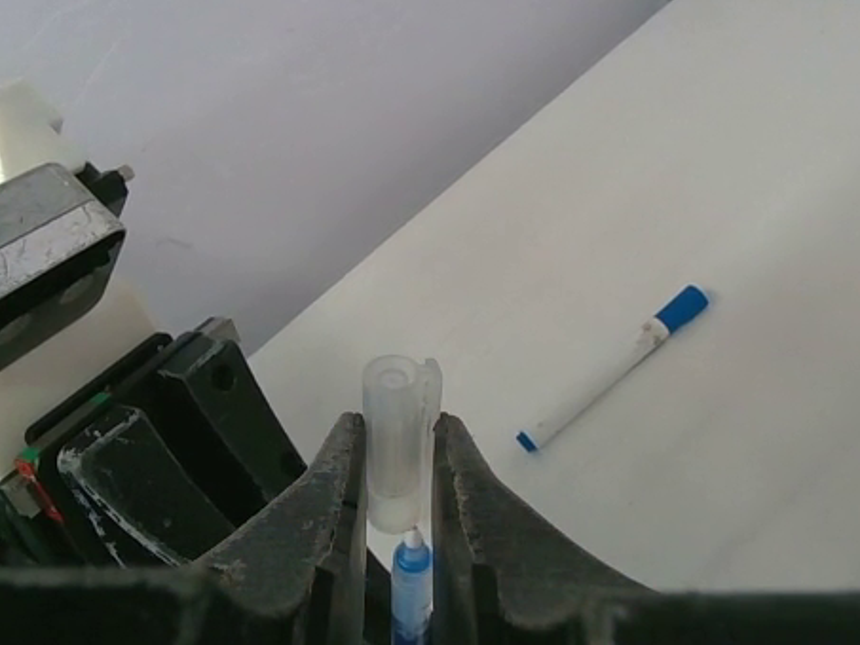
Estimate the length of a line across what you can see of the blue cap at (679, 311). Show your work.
Actual span: about 3.0 cm
Opposite edges: (665, 325), (701, 292)
Span in the image = sqrt((701 - 665)^2 + (325 - 292)^2) = 49 px
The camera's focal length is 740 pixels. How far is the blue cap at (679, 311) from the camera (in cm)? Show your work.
Depth = focal length * actual span / span in the image = 740 * 3.0 / 49 = 45.3 cm
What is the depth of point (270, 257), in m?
0.786
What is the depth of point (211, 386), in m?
0.200
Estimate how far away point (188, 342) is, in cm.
20.9
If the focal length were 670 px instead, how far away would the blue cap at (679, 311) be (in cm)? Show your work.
Depth = focal length * actual span / span in the image = 670 * 3.0 / 49 = 41.0 cm
